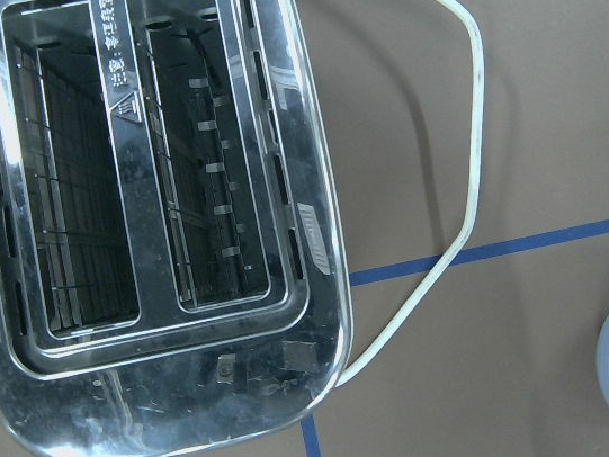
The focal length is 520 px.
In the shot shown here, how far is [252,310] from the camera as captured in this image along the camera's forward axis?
21.4cm

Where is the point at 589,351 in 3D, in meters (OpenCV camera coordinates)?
(0.214, 0.093, 0.385)

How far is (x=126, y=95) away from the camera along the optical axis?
0.22 metres

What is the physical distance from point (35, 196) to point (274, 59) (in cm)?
11.9

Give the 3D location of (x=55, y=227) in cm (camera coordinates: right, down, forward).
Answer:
(-11.4, 0.0, 24.4)

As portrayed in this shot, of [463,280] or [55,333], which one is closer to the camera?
[55,333]

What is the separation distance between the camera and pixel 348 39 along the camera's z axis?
397 millimetres

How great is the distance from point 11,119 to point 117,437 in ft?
0.46

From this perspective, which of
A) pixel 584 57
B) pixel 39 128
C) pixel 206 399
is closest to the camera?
pixel 206 399

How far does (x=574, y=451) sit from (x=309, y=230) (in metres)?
0.30

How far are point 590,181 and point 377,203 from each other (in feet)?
0.56

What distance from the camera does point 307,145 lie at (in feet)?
0.70

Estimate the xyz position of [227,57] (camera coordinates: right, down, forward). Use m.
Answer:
(-0.032, -0.072, 0.221)

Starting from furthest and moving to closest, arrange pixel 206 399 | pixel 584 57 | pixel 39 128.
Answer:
pixel 584 57, pixel 39 128, pixel 206 399

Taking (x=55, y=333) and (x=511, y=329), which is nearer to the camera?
(x=55, y=333)

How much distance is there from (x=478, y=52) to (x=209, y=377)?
32.1 cm

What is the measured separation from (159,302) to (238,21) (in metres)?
0.12

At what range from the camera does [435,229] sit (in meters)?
0.39

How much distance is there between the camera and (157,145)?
23.0cm

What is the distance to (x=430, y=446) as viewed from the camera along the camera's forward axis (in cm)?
37.7

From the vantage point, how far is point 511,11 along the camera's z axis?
0.41 m

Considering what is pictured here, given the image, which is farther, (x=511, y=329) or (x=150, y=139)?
(x=511, y=329)

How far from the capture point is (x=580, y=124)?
404 millimetres
